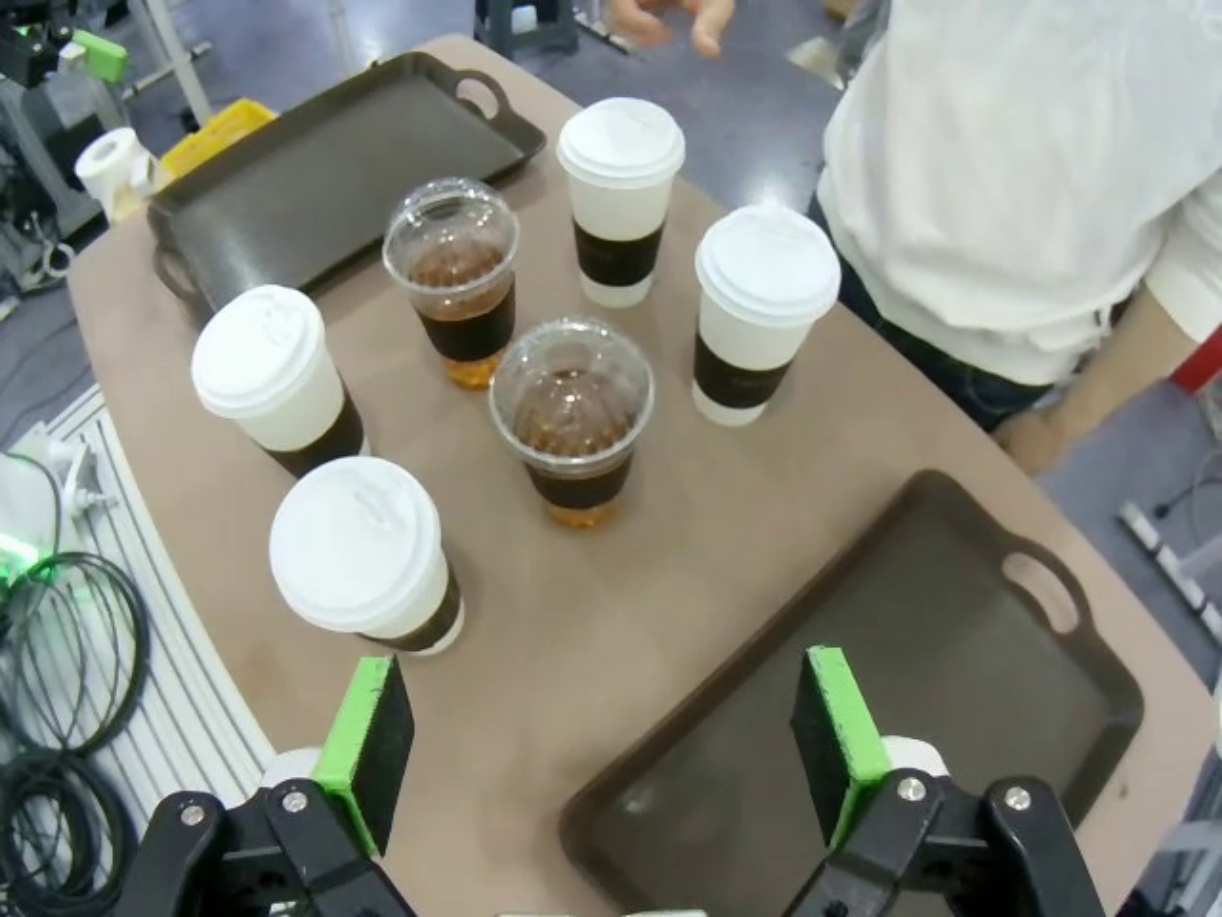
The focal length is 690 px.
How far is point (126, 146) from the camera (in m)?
1.323
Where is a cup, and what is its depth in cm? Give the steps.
Position in the image: (569, 400)
Edge pixels: (491, 390), (635, 442)
Size in pixels = √((635 − 491)² + (442 − 390)²) = 153 px
True size ≈ 8.1 cm
Depth = focal length × true size / size in pixels = 690 × 8.1 / 153 = 36.5 cm
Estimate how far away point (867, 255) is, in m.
0.599
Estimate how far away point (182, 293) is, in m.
0.553
